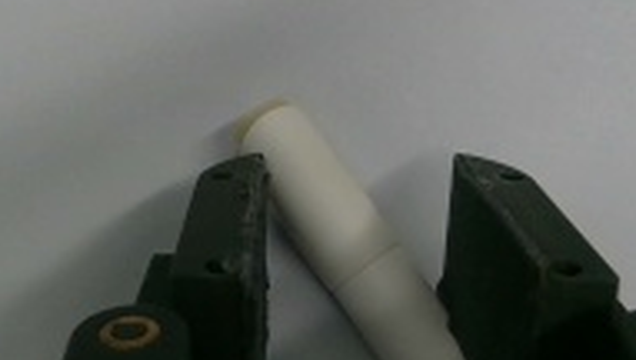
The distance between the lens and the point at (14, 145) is 11.4 centimetres.
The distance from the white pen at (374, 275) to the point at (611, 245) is 5.1 centimetres.
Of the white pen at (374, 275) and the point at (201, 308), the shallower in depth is the point at (201, 308).
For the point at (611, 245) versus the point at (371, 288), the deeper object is the point at (611, 245).
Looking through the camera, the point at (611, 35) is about 13.2 centimetres away.
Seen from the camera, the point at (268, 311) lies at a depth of 10.8 centimetres.
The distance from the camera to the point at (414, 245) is 10.7 centimetres.
